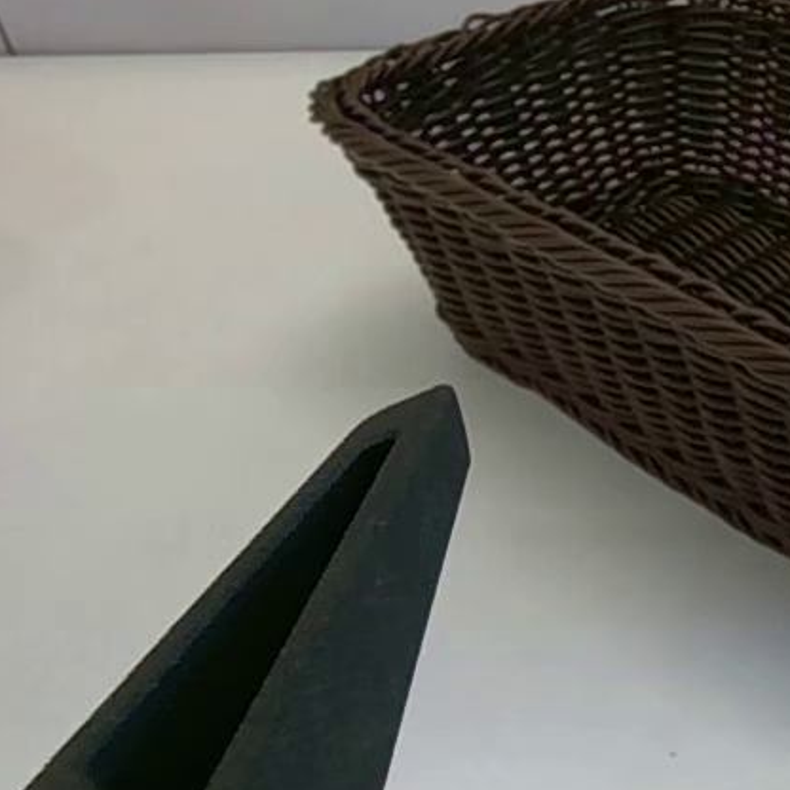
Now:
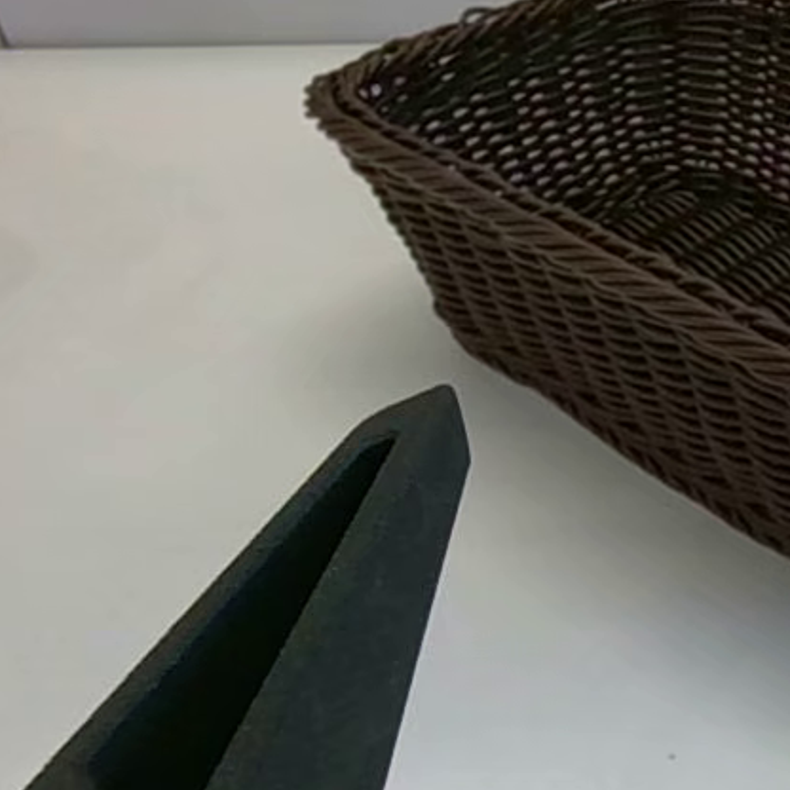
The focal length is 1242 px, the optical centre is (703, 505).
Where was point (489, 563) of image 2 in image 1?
[489, 562]
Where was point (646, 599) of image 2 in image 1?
[647, 597]
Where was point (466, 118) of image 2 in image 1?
[468, 123]
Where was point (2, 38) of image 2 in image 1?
[8, 45]
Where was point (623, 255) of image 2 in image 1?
[624, 257]
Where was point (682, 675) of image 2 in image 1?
[683, 672]
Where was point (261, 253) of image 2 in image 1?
[264, 257]
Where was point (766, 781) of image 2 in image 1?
[766, 777]
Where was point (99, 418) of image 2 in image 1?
[104, 420]
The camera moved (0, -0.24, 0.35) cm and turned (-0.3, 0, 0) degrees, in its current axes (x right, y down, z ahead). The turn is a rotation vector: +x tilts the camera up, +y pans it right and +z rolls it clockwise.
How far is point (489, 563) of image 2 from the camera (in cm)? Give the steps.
Same point in image 1: (489, 562)
Lens distortion: small
Corrected for the turn = (489, 562) rotated by (0.3, 0, 0) degrees = (489, 555)
Disparity in y = 555 - 563 = -8 px, too small to triangulate
Depth ≈ 40.6 cm
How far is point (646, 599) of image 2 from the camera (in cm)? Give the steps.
Same point in image 1: (647, 597)
Lens distortion: small
Corrected for the turn = (647, 597) rotated by (0.3, 0, 0) degrees = (647, 590)
Disparity in y = 590 - 599 = -9 px, too small to triangulate
Depth ≈ 39.2 cm
